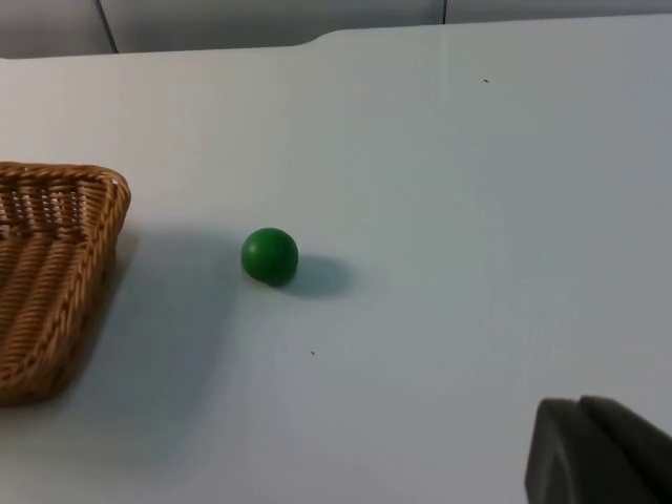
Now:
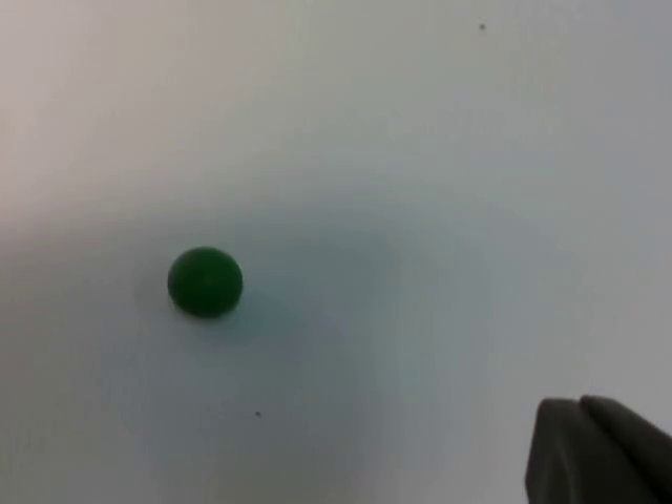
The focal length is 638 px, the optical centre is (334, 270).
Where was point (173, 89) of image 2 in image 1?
[240, 135]
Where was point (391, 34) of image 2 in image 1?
[410, 90]
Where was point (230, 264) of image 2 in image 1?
[288, 239]
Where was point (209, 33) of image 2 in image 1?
[267, 96]
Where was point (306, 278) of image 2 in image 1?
[348, 257]
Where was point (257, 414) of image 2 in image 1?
[313, 351]
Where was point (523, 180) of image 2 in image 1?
[523, 183]
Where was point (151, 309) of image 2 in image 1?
[227, 282]
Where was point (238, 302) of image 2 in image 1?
[296, 274]
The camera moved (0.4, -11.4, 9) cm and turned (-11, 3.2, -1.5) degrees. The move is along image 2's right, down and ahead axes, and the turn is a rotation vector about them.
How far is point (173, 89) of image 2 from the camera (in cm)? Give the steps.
Same point in image 1: (240, 135)
Lens distortion: small
With the camera's turn undone = (240, 135) rotated by (11, -3.2, 1.5) degrees = (202, -5)
Disparity in y = -5 - 89 = -94 px
Pixels from centre = -5 - 270 = -275 px
Depth = (focal length · move down - pixels from centre · move ahead) / disparity = (638 · (-11.4) - (-275) · 9) / (-94) = (-7273.2 - (-2475)) / (-94) = -4798.2 / (-94) = 51.0 cm
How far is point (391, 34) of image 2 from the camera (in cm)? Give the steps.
Same point in image 1: (410, 90)
Lens distortion: small
With the camera's turn undone = (410, 90) rotated by (11, -3.2, 1.5) degrees = (385, -48)
Disparity in y = -48 - 34 = -82 px
Pixels from centre = -48 - 270 = -318 px
Depth = (focal length · move down - pixels from centre · move ahead) / disparity = (638 · (-11.4) - (-318) · 9) / (-82) = (-7273.2 - (-2862)) / (-82) = -4411.2 / (-82) = 53.8 cm
